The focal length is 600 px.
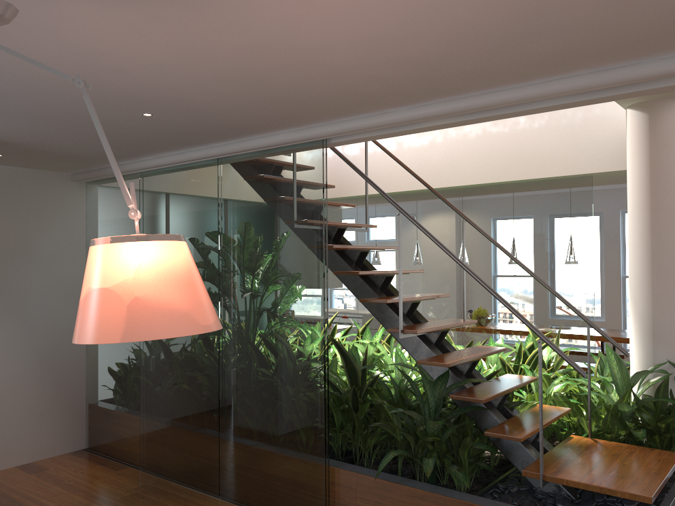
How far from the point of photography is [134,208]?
1502 mm

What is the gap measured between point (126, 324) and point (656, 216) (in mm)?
3479

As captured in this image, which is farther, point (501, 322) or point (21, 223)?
point (501, 322)

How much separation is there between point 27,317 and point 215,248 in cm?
188

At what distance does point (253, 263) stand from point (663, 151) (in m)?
2.65

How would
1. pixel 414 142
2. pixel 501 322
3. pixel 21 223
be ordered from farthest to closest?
pixel 414 142
pixel 501 322
pixel 21 223

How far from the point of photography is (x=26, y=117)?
3.17m

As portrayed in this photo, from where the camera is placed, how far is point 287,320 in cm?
365

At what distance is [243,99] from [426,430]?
1.98 meters

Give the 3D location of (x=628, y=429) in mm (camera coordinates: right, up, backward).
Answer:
(1714, -1041, -3551)

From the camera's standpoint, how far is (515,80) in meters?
2.60

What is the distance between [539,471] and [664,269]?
63.7 inches

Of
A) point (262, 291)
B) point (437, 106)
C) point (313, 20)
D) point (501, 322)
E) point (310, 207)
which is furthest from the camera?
point (501, 322)

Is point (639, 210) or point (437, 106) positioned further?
point (639, 210)

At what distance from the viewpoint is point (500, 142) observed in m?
5.26

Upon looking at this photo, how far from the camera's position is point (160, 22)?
1948 millimetres

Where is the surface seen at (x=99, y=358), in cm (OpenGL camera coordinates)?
(-199, -88, -503)

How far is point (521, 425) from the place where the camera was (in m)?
3.22

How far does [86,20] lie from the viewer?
6.33 feet

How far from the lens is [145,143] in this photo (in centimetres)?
388

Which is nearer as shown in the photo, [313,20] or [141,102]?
[313,20]

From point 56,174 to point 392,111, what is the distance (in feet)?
10.6

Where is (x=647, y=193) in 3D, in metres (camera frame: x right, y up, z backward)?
(1.95, 0.37, -3.79)
